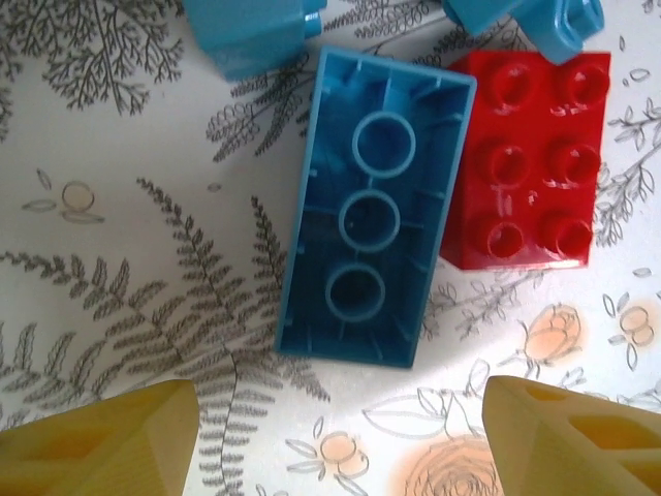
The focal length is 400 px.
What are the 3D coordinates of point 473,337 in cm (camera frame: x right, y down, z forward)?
(4.1, 2.6, 11.7)

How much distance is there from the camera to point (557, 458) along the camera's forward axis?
6.5cm

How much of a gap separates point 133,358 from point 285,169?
6.6 centimetres

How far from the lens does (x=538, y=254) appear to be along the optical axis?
93 millimetres

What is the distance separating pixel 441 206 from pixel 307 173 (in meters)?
0.028

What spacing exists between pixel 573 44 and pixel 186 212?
94 millimetres

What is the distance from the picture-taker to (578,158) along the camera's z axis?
89mm

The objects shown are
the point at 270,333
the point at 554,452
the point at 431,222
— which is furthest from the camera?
the point at 270,333

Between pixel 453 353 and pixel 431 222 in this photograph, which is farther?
pixel 453 353

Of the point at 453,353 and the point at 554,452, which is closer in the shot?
the point at 554,452

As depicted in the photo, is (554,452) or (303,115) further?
(303,115)

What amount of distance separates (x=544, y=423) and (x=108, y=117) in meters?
0.113

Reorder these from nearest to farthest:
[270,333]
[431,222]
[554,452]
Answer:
[554,452], [431,222], [270,333]

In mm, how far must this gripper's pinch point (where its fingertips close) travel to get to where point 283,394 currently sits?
28

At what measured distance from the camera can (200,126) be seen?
0.099m

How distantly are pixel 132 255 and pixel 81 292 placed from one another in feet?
0.056

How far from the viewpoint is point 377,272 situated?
0.085m

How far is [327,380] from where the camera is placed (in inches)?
4.56

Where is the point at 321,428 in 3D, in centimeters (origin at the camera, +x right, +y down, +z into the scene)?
(-0.4, 5.3, 11.9)

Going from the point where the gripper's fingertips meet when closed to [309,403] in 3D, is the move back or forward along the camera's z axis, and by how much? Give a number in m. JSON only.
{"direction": "forward", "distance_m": 0.023}

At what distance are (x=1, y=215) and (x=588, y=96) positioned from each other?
14.0cm

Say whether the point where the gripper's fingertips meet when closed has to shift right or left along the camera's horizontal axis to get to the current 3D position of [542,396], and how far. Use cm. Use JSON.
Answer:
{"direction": "right", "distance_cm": 3.9}

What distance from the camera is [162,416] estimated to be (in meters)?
0.077

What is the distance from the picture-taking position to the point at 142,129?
0.098 meters

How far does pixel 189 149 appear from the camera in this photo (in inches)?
3.92

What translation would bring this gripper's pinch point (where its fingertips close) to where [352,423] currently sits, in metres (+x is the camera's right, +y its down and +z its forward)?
(0.004, 0.018, 0.026)

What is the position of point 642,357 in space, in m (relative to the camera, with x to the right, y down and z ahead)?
(0.096, 0.034, 0.124)
